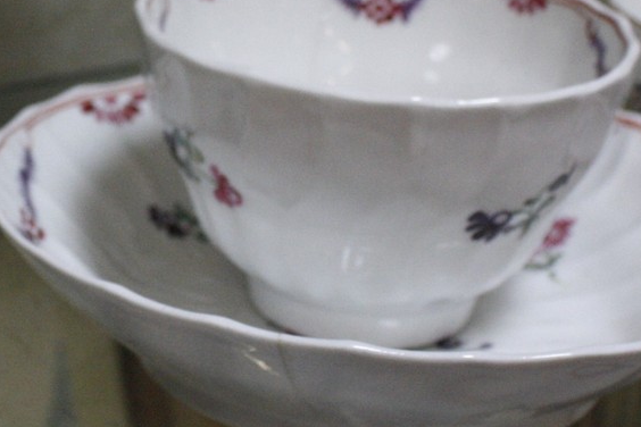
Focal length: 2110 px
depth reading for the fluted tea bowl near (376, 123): 32.2 cm
